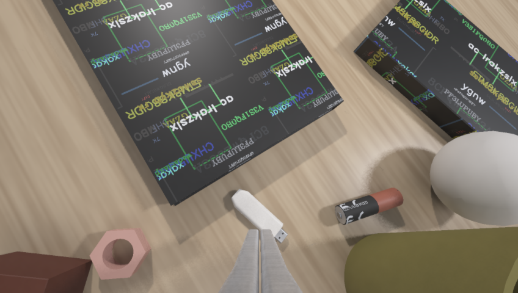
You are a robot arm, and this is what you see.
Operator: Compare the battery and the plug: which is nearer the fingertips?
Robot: the plug
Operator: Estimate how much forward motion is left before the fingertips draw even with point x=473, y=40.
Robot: ~3.6 in
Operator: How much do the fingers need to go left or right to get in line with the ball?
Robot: right: 5.5 in
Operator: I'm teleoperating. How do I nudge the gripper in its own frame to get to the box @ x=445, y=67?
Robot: right: 6.4 in; up: 4.7 in; forward: 3.0 in
